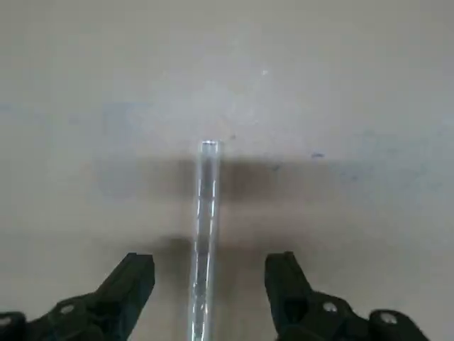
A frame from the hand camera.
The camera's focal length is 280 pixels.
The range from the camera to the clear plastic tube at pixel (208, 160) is 19.9 centimeters.
